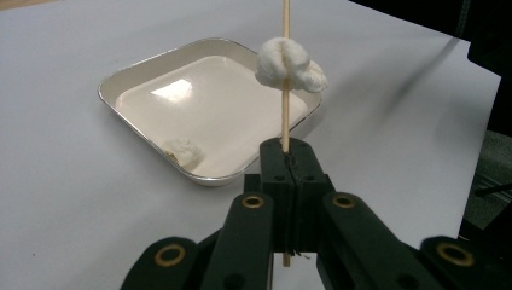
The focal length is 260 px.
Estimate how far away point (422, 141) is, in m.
0.237
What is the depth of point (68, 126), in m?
0.203
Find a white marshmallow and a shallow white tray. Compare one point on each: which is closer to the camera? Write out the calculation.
White marshmallow: pixel (178, 148), depth ≈ 18.4 cm
Shallow white tray: pixel (188, 94), depth ≈ 24.3 cm
Compare the depths: 18.4 < 24.3
Closer to the camera: white marshmallow
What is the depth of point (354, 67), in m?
0.319
